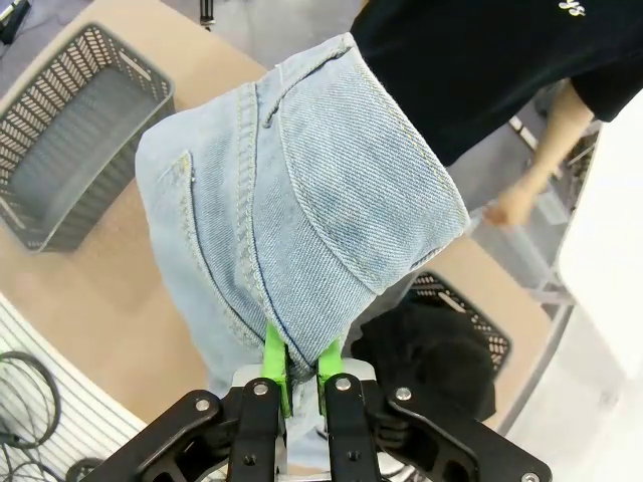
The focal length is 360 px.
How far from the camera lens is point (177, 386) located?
518 millimetres

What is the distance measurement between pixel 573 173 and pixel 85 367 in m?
2.469

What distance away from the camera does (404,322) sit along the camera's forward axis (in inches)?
15.87

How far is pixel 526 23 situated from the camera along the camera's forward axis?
346 mm

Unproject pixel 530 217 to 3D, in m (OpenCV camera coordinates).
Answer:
(1.115, -0.171, 1.720)

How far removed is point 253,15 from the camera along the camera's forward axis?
1.492m

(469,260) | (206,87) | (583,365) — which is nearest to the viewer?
(206,87)

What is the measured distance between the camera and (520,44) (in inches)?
14.85

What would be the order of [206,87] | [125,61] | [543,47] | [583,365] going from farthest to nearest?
[583,365], [206,87], [125,61], [543,47]

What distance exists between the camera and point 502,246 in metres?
1.632

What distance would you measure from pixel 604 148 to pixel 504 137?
1033 millimetres

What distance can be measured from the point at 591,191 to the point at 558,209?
109.2cm

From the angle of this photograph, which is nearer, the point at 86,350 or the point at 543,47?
the point at 543,47

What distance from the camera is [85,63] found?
464 mm

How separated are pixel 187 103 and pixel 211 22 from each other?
3.813 feet

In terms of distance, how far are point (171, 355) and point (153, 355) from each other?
30 millimetres

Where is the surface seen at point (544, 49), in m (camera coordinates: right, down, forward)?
(0.293, -0.262, 0.364)

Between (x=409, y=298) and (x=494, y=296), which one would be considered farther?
(x=494, y=296)

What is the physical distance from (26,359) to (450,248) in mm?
884

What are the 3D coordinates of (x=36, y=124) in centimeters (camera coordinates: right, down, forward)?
(-47.6, -21.1, 45.2)

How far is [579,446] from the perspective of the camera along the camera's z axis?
3.799 feet

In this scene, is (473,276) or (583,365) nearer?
(473,276)

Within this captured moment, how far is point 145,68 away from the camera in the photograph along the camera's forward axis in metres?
0.432
